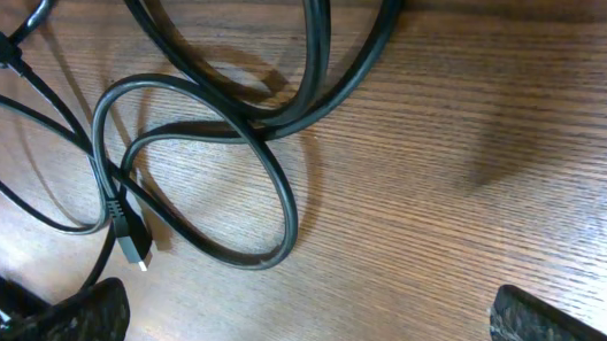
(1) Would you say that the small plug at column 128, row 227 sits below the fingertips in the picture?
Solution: No.
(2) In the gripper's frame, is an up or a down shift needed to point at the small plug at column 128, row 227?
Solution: It's down in the gripper's frame.
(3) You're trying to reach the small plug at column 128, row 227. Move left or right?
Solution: Left!
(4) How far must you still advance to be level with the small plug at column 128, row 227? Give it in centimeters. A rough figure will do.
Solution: 12cm more.
